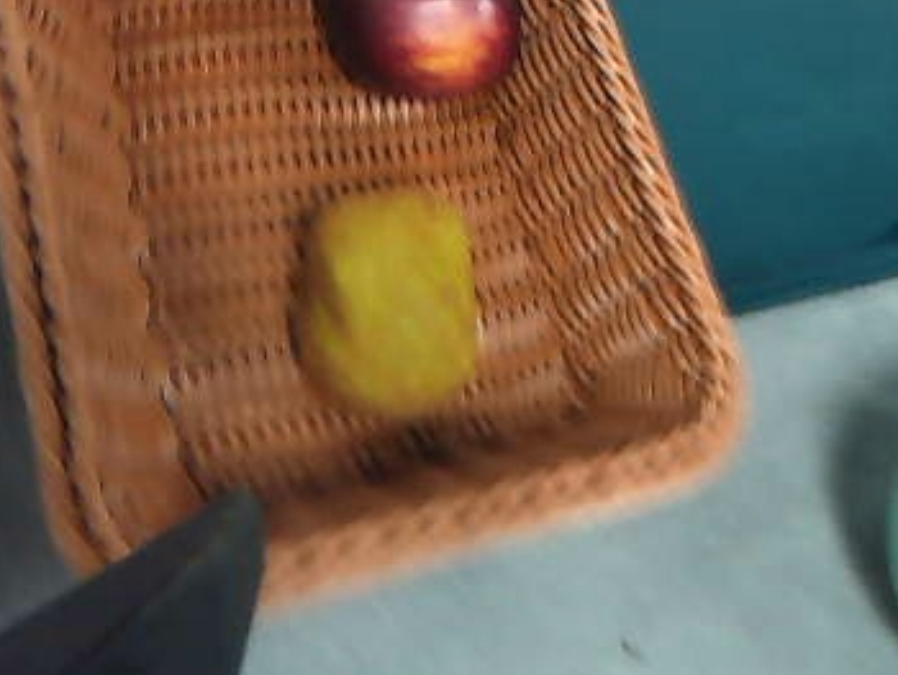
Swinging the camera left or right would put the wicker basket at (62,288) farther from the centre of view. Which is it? right
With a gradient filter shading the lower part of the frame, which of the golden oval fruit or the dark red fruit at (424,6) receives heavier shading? the golden oval fruit
